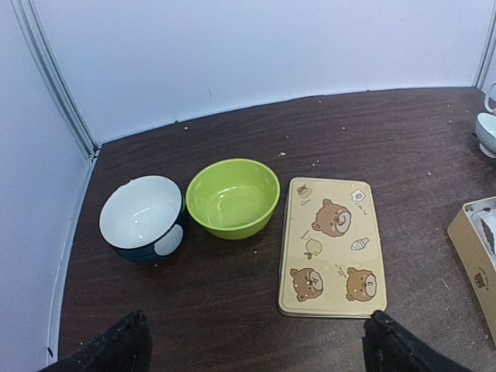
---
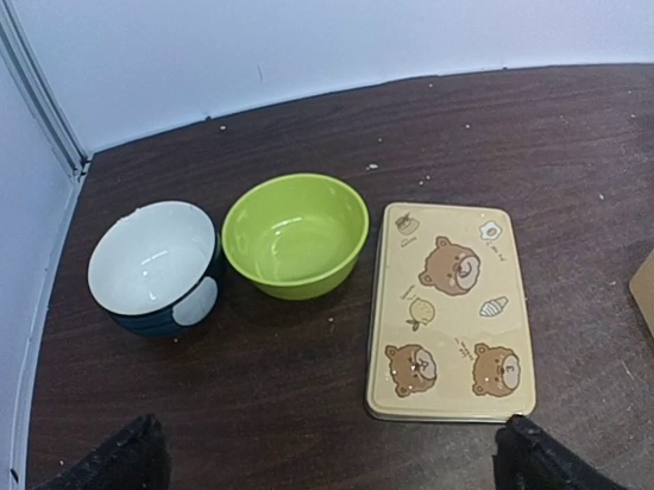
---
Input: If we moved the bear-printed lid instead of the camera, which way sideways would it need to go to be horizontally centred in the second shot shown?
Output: left
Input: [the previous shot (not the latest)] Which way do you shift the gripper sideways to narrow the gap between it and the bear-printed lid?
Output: right
